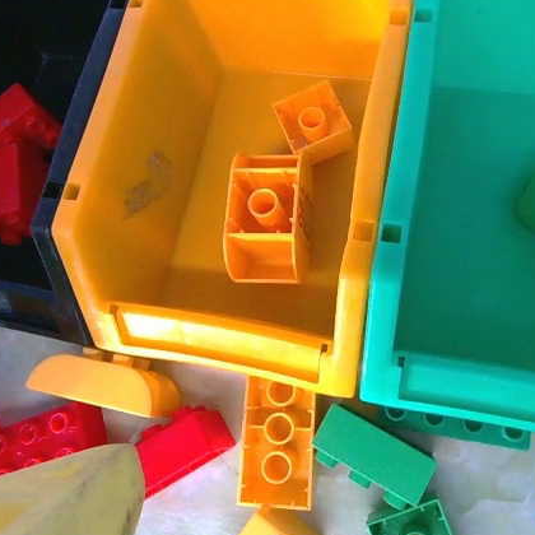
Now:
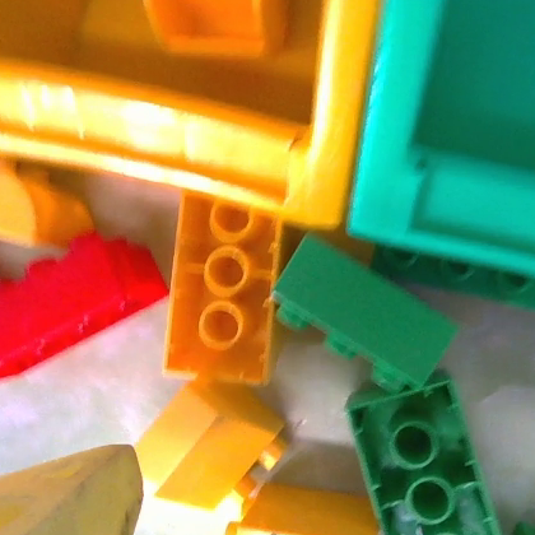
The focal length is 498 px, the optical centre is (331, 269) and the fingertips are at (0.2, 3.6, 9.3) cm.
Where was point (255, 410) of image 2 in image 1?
[302, 530]
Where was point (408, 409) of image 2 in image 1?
[411, 522]
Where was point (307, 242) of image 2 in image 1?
[333, 409]
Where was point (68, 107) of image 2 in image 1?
[177, 330]
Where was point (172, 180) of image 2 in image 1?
[243, 370]
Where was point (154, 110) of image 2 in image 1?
[234, 332]
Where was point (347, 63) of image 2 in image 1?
[351, 315]
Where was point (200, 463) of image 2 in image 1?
out of view
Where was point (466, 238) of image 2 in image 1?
[436, 403]
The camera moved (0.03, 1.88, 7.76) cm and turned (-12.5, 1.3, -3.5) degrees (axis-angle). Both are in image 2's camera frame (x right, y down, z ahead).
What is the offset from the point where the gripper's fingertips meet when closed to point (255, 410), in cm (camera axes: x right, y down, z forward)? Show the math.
In image 1: (302, 530)
Lens distortion: small
Corrected for the turn = (302, 530) rotated by (12.5, -1.3, 3.5) degrees = (282, 402)
Parallax in x = 282 - 255 = 27 px
Pixels from centre = 282 - 331 = -49 px
Depth = (focal length * move right - pixels from centre * move ahead) / parallax = (498 * 0.03 - (-49) * 7.76) / 27 = (14.94 - (-380.24)) / 27 = 395.18 / 27 = 14.6 cm
Right of the camera = (x - centre x) * depth / focal length = (255 - 331) * 14.6 / 498 = -2.2 cm
Down from the camera = (y - centre y) * depth / focal length = (410 - 269) * 14.6 / 498 = 4.1 cm
From the fingertips = (right, down, depth) - fingertips = (-2.2, 4.1, 14.6) - (0.2, 3.6, 9.3) = (-2.4, 0.5, 5.3) cm
Between the fingers? no
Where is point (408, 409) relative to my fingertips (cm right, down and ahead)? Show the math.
In image 1: (411, 522)
Lens distortion: small
Corrected for the turn = (411, 522) rotated by (12.5, -1.3, 3.5) degrees = (382, 400)
Parallax in x = 382 - 408 = -26 px
Pixels from centre = 382 - 331 = 51 px
Depth = (focal length * move right - pixels from centre * move ahead) / parallax = (498 * 0.03 - 51 * 7.76) / (-26) = (14.94 - 395.76) / (-26) = -380.82 / (-26) = 14.6 cm
Right of the camera = (x - centre x) * depth / focal length = (408 - 331) * 14.6 / 498 = 2.3 cm
Down from the camera = (y - centre y) * depth / focal length = (409 - 269) * 14.6 / 498 = 4.1 cm
From the fingertips = (right, down, depth) - fingertips = (2.3, 4.1, 14.6) - (0.2, 3.6, 9.3) = (2.1, 0.5, 5.3) cm
Between the fingers? no
